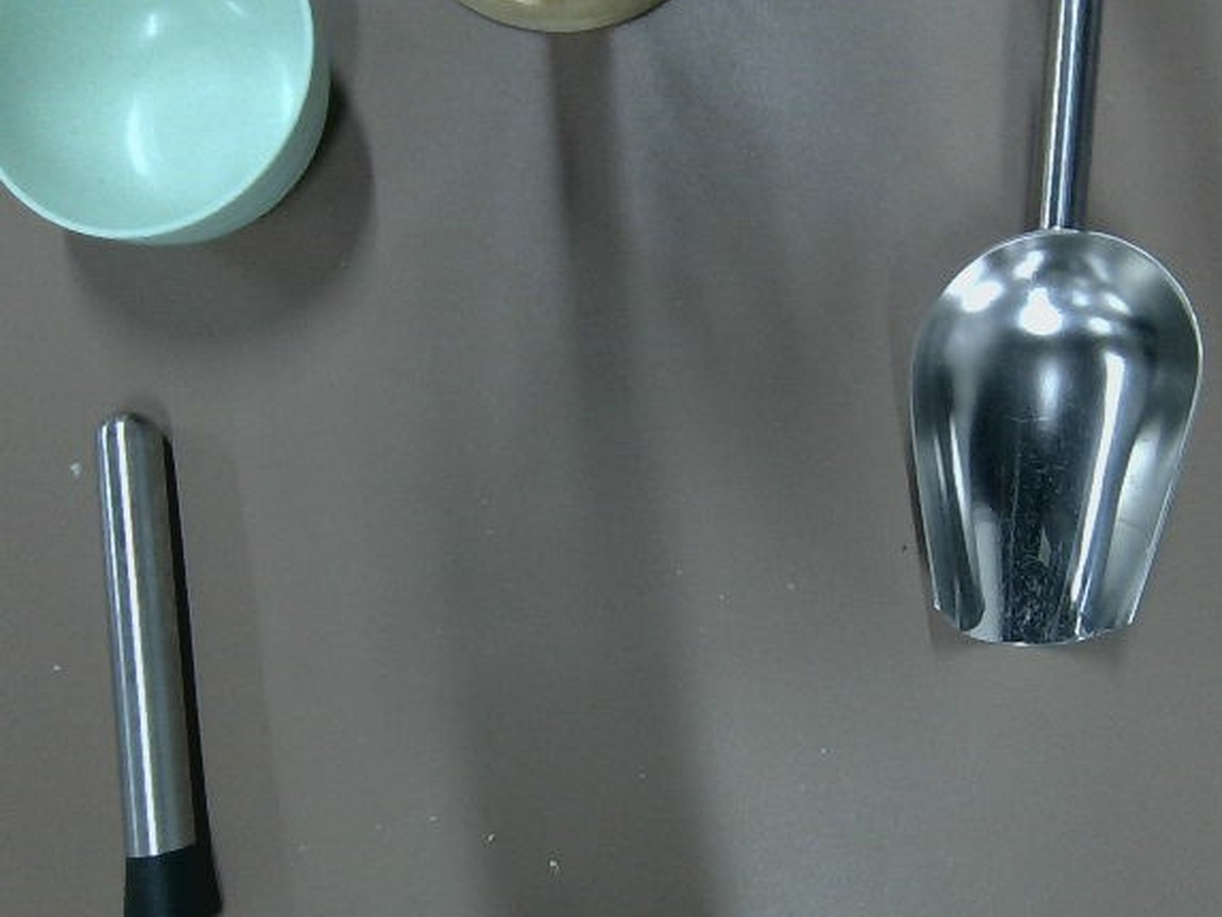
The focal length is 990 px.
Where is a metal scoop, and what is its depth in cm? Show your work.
Pixel: (1054, 369)
Opposite edges: (940, 295), (1198, 354)
Size in the image = sqrt((1198 - 940)^2 + (354 - 295)^2) = 265 px
Physical size ≈ 8.7 cm
Distance from the camera = focal length * physical size / size in the image = 990 * 8.7 / 265 = 32.5 cm
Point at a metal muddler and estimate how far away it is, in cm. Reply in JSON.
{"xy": [167, 875], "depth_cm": 37.4}
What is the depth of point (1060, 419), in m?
0.342
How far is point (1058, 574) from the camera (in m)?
0.346
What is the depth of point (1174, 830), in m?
0.359
